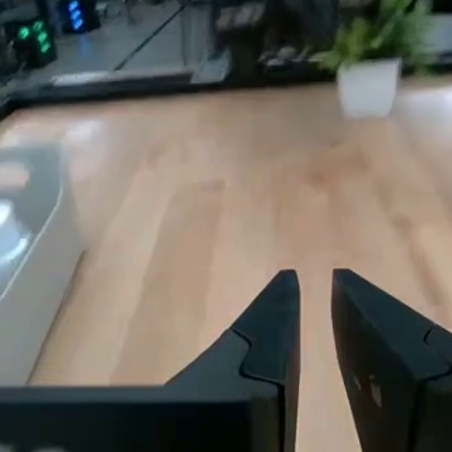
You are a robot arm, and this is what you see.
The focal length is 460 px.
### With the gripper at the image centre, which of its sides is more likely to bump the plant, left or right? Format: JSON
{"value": "right"}

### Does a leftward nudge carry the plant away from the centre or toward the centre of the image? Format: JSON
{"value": "toward the centre"}

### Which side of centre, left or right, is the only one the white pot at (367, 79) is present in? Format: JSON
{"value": "right"}

